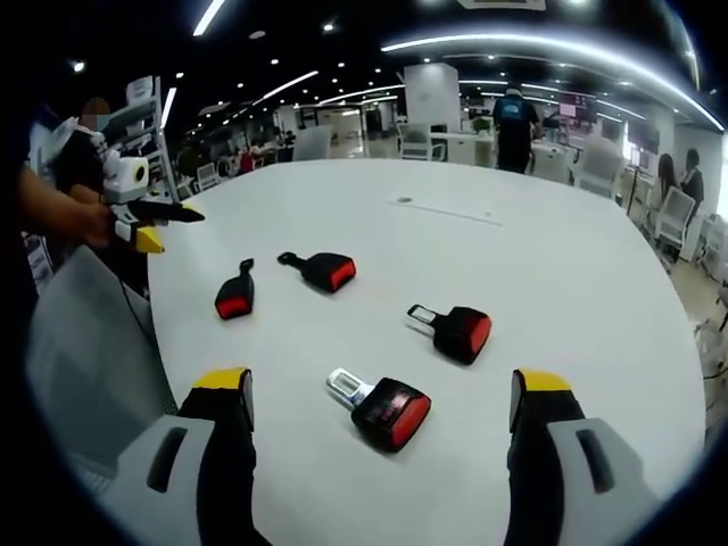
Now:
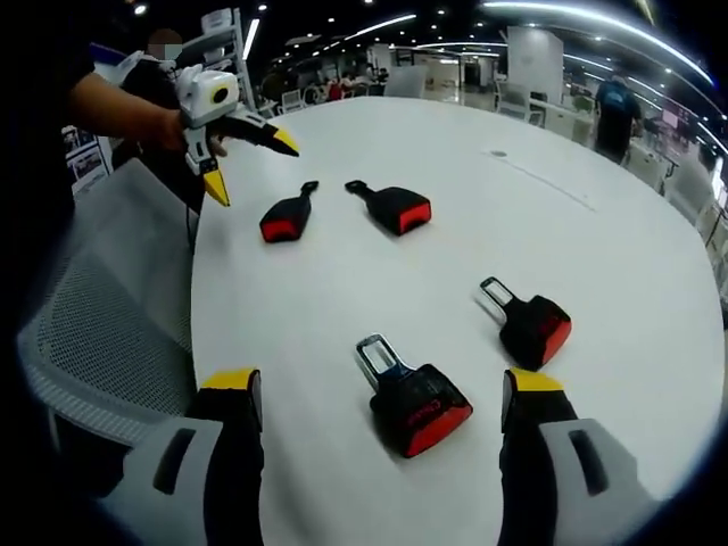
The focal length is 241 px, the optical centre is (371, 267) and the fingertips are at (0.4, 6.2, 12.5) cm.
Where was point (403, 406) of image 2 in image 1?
[376, 411]
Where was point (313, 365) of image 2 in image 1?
[294, 405]
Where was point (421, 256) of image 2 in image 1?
[355, 304]
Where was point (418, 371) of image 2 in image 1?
[378, 385]
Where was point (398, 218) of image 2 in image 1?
[330, 279]
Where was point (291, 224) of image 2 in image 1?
[243, 300]
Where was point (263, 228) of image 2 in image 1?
[218, 307]
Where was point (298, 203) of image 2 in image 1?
[242, 280]
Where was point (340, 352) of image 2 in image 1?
[313, 389]
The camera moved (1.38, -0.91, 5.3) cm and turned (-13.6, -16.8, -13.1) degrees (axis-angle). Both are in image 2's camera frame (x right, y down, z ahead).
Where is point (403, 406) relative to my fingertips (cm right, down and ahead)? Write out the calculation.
Match in image 1: (376, 411)
Lens distortion: large, but it has little effect on this depth
Corrected for the turn = (376, 411) rotated by (13.6, 16.8, 13.1) degrees = (420, 350)
Shift in y = 350 − 406 = -56 px
Pixels from centre = 350 − 267 = 83 px
Depth = (focal length × move down − pixels from centre × move ahead) / shift = (241 × (-0.91) − 83 × 5.3) / (-56) = (-219.31 − 439.9) / (-56) = -659.21 / (-56) = 11.8 cm
Right of the camera ≈ 1.8 cm
Down from the camera ≈ 7.8 cm
Offset = (right, down, depth) − fingertips = (1.8, 7.8, 11.8) − (0.4, 6.2, 12.5) = (1.4, 1.6, -0.7) cm
Would closing now pinch that exact spot? maybe
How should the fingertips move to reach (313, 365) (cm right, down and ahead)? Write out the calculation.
Match in image 1: (294, 405)
Lens distortion: too large to triangulate
Depth by eye ≈ 16.9 cm
Right of the camera ≈ -4.5 cm
Down from the camera ≈ 7.5 cm
Offset = (right, down, depth) − fingertips = (-4.5, 7.5, 16.9) − (0.4, 6.2, 12.5) = (-4.9, 1.3, 4.4) cm
Would closing now pinch that exact spot? no
